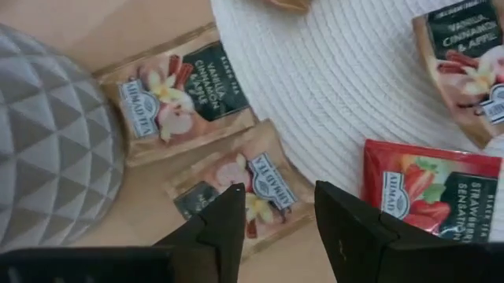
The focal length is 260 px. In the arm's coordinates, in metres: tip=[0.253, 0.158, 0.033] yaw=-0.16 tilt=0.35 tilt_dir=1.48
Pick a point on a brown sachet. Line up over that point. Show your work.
Brown sachet: at (266, 203)
Going straight down, the gripper lands at: (274, 179)
Offset right in the picture ≈ -0.005 m
Offset up in the picture ≈ -0.014 m
Picture right, in the arm's axes = (cos(yaw), sin(yaw)) = (cos(-0.16), sin(-0.16)) = (0.987, -0.159)
Picture up, in the arm's axes = (-sin(yaw), cos(yaw)) = (0.159, 0.987)
Move = offset right * picture right + offset up * picture up = -0.005 * (0.987, -0.159) + (-0.014) * (0.159, 0.987) = (-0.007, -0.013) m
Target = tip + move = (0.253, 0.158) + (-0.007, -0.013) = (0.246, 0.145) m
Length of the move = sqrt((-0.007)^2 + (-0.013)^2) = 0.015 m
Already lined up (within 0.02 m)? 0.015 < 0.02, so yes
